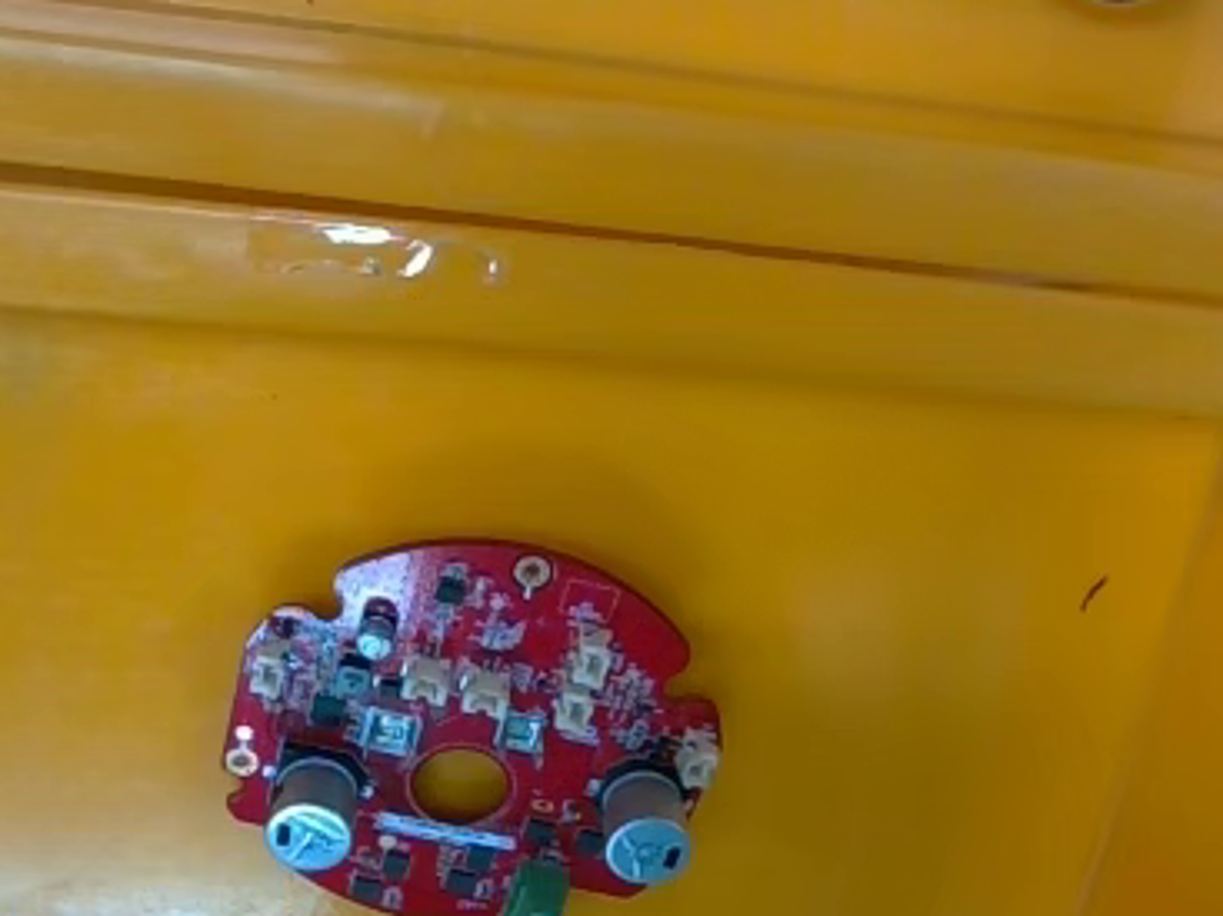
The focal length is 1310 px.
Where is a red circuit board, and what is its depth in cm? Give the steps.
Location: (511, 654)
Endpoints: (228, 732), (718, 732)
Size in the image = 718 - 228 = 490 px
Actual size ≈ 9.3 cm
Depth = focal length · actual size / size in the image = 1310 · 9.3 / 490 = 24.9 cm
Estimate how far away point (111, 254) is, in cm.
16.1
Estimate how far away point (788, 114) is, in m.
0.204
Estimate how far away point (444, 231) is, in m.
0.161
